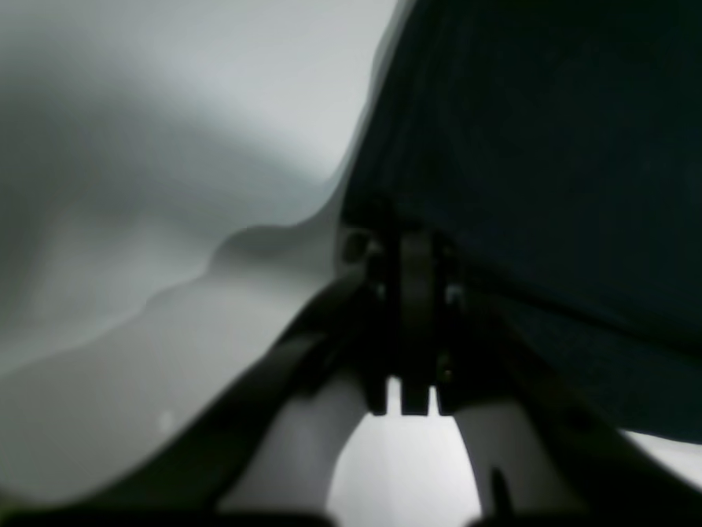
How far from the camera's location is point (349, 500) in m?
0.180

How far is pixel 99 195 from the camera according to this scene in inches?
6.63

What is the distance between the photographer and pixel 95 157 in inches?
6.64

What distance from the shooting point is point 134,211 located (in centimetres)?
17.1

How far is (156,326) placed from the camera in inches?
6.67

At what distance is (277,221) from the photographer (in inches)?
7.15

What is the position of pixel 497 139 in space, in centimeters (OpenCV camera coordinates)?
(6.8, -5.7, 19.0)

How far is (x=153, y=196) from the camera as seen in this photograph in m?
0.172

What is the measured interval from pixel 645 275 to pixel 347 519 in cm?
18.5

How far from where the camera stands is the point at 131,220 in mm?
170

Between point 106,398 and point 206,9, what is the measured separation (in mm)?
154

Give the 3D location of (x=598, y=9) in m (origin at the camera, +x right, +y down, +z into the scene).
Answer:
(0.133, -0.137, 0.213)

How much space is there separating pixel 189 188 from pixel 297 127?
1.97 inches

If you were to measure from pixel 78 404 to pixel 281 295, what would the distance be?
0.258 feet

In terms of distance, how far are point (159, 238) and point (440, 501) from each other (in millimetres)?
162

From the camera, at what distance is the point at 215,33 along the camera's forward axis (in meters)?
0.180

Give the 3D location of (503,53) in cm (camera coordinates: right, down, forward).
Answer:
(7.2, -10.0, 19.4)

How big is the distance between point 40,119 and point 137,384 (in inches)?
3.96
